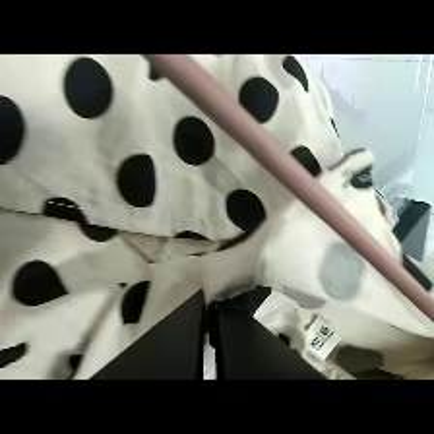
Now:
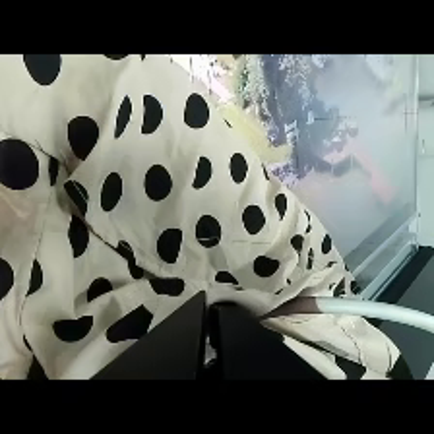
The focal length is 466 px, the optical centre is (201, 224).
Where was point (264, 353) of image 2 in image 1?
on the gripper
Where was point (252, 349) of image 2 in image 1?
on the gripper
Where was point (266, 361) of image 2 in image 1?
on the gripper
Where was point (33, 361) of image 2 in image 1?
on the gripper
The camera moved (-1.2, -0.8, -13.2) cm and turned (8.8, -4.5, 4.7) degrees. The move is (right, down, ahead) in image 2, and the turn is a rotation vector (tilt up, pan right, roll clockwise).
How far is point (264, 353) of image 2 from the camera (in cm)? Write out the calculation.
In image 1: it moves with the camera, so can't triangulate
Depth: about 11.4 cm
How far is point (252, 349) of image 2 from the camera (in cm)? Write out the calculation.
In image 1: it moves with the camera, so can't triangulate
Depth: about 11.6 cm
